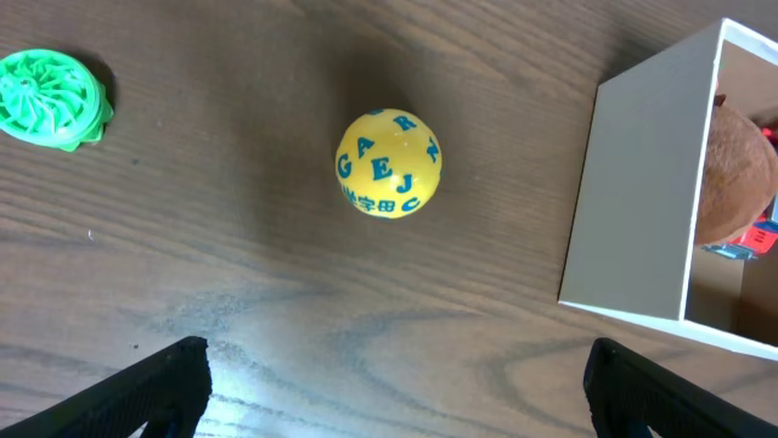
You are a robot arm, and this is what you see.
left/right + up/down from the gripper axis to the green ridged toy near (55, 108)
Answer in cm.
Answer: 18.1cm to the left, 3.3cm up
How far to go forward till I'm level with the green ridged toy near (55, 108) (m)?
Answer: about 0.144m
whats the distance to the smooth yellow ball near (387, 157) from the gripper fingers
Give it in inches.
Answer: about 5.4in
